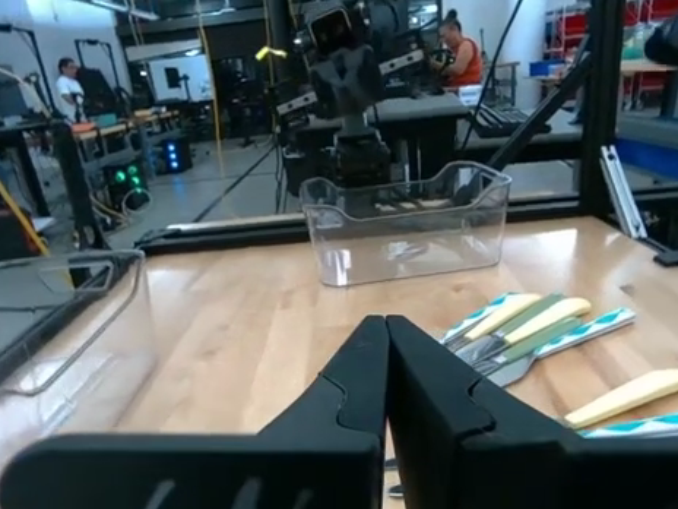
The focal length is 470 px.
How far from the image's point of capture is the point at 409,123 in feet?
3.77

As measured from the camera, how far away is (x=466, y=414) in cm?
6.2

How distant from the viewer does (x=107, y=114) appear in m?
4.32

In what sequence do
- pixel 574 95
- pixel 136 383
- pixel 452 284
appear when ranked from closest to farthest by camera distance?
pixel 136 383
pixel 452 284
pixel 574 95

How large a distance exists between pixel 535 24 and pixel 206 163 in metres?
3.33

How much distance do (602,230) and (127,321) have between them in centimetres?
65.5

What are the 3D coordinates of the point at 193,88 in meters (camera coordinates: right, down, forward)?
(-1.408, -1.607, 4.610)

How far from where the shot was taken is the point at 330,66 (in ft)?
1.66

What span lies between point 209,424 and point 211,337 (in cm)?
14.6

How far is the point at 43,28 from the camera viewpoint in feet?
14.19

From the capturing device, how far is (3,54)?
4077 mm

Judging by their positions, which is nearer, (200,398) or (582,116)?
(200,398)

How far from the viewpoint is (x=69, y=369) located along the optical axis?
468 mm

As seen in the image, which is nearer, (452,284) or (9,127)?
(452,284)

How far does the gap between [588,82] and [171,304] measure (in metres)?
0.69

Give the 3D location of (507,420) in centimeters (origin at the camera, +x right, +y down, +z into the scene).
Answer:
(2.2, 2.1, 6.1)

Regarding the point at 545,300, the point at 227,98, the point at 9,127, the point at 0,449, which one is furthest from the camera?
the point at 227,98

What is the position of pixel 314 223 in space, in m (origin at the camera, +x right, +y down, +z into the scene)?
(-0.028, -0.037, 0.556)

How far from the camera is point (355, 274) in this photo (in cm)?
58.7

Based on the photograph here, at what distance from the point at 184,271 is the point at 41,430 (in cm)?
34.4

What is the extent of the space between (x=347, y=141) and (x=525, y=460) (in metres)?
0.68

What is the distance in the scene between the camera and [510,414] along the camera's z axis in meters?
0.06
